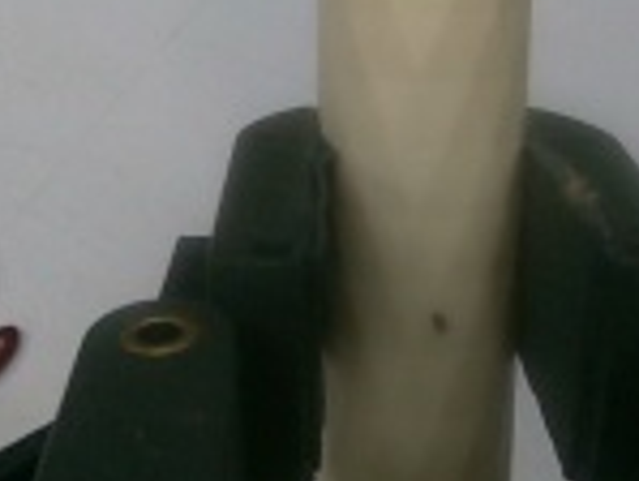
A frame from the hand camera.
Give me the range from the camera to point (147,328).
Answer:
0.075 m.
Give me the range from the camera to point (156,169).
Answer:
0.250 m.
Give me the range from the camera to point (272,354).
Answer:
0.079 m.
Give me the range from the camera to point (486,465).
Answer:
0.098 m.
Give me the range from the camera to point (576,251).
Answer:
0.080 m.
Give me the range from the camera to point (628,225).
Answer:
0.080 m.
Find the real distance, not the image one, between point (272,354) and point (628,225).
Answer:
0.032 m.
